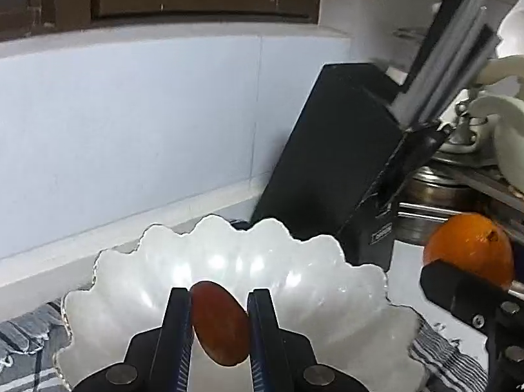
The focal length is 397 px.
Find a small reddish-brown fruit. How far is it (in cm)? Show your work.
Pixel: (218, 323)
Endpoints: (218, 284), (222, 365)
Size in the image = √((222 − 218)² + (365 − 284)²) = 81 px
Physical size ≈ 2.5 cm
Depth = focal length × physical size / size in the image = 397 × 2.5 / 81 = 12.3 cm
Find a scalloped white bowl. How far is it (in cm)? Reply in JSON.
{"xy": [327, 277], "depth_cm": 37.3}
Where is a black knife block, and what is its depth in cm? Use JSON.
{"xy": [346, 155], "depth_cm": 35.5}
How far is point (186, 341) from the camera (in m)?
0.095
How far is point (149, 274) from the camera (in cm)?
36.7
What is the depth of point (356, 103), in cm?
33.3
